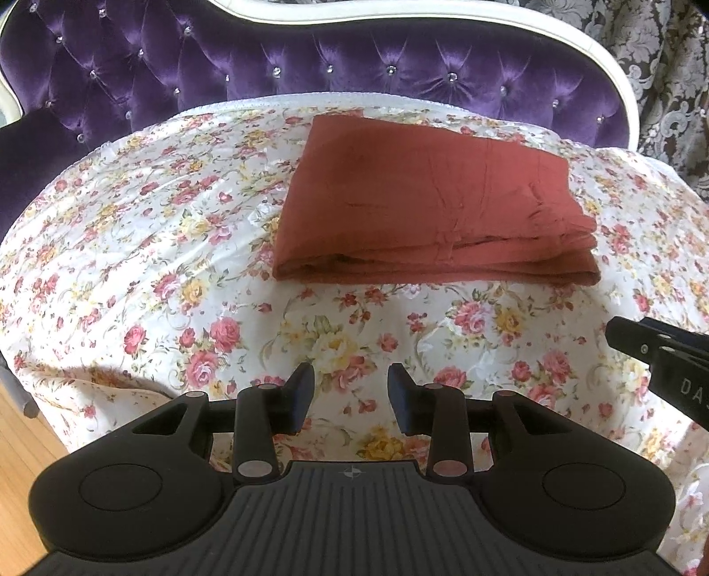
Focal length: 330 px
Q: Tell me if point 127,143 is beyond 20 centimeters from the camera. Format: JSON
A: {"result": true}
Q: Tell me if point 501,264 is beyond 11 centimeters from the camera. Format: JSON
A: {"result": true}
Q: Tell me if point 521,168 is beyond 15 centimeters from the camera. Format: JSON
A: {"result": true}
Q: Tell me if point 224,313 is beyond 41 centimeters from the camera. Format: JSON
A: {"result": false}
